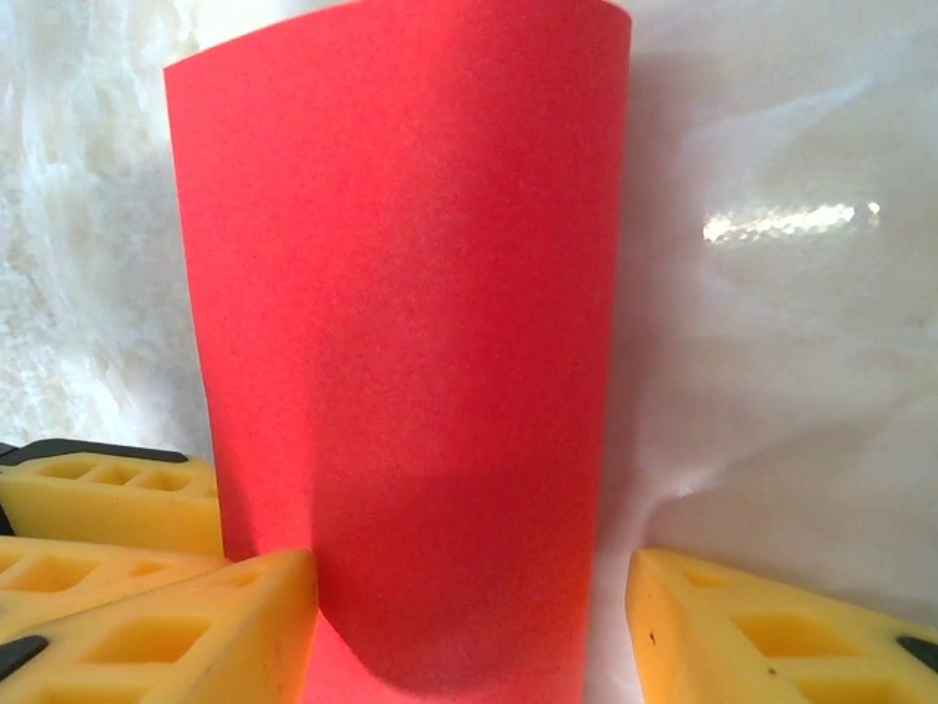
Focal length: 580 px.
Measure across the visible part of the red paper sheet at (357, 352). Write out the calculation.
Real size ≈ 6.5 cm
Opposite edges: (200, 352), (607, 352)
Size in pixels = 607 - 200 = 407 px
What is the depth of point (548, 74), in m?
0.06
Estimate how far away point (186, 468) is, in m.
0.14
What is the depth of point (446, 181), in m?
0.07
